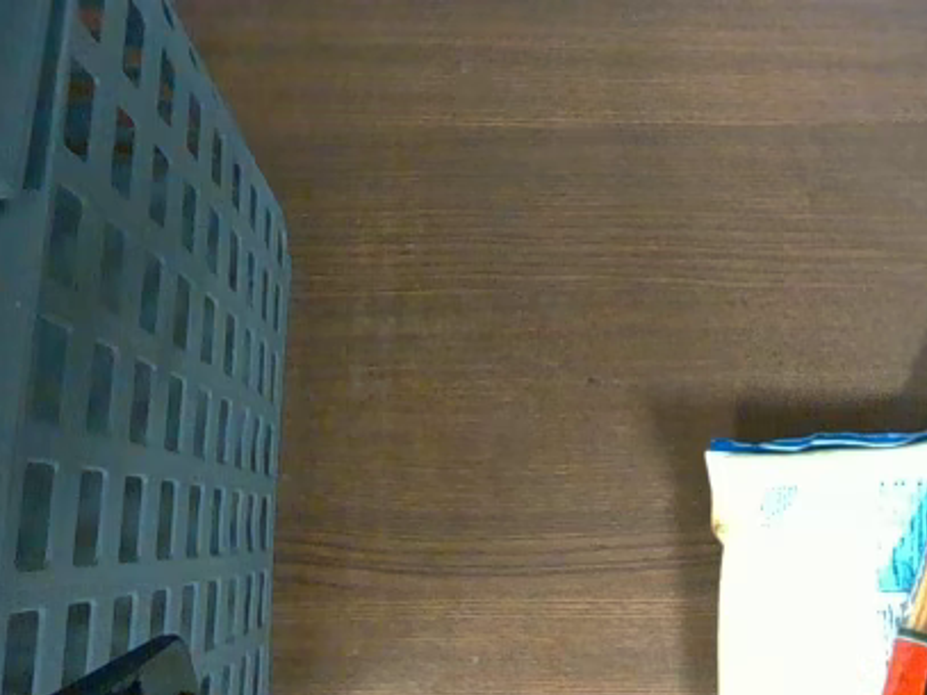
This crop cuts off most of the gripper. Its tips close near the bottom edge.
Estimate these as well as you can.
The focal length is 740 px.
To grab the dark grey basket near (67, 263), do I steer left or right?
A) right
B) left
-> B
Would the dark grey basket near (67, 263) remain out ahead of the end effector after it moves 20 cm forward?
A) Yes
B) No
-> B
